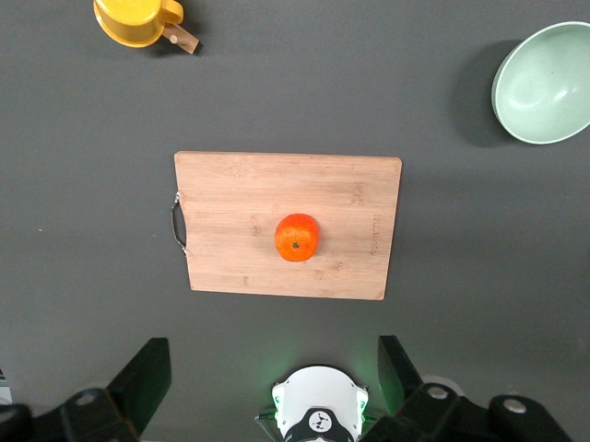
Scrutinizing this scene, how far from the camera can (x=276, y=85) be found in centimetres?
48.8

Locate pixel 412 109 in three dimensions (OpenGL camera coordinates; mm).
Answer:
(157, 159, -488)

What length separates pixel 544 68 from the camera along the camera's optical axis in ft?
1.481

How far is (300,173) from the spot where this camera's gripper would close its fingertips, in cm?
38.5

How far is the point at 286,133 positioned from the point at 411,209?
22.1 centimetres

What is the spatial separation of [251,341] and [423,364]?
32.0 cm

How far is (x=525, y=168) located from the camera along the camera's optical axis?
50.8 centimetres

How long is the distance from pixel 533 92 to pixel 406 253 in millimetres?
280

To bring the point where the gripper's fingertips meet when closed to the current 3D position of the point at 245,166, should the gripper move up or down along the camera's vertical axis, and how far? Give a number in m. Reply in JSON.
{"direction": "up", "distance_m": 0.149}

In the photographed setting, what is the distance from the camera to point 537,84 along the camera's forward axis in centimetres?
46.1

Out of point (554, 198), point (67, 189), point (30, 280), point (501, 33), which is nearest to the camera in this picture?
point (501, 33)

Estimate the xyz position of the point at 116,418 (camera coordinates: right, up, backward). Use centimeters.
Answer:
(-4.6, -4.9, -9.0)

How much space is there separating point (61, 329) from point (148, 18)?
0.595m

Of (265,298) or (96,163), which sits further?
(265,298)

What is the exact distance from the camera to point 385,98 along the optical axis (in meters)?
0.485

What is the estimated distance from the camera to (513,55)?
1.347 feet

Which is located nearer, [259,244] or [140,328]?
[259,244]

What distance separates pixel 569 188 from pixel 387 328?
35.3 cm

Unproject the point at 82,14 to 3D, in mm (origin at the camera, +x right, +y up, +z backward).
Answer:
(-285, 279, -469)

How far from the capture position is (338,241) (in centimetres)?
56.1

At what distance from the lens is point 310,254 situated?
51.7 centimetres

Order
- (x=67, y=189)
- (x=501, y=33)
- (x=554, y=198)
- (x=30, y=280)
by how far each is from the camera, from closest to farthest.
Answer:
(x=501, y=33)
(x=554, y=198)
(x=67, y=189)
(x=30, y=280)

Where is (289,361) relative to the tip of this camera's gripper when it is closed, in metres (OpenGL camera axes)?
(-0.004, -0.195, -0.507)

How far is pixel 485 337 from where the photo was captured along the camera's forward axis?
622mm

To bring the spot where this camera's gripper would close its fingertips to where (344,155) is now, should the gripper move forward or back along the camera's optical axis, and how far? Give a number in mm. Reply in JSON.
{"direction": "forward", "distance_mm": 354}

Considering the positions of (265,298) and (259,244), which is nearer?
(259,244)

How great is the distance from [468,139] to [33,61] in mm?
619
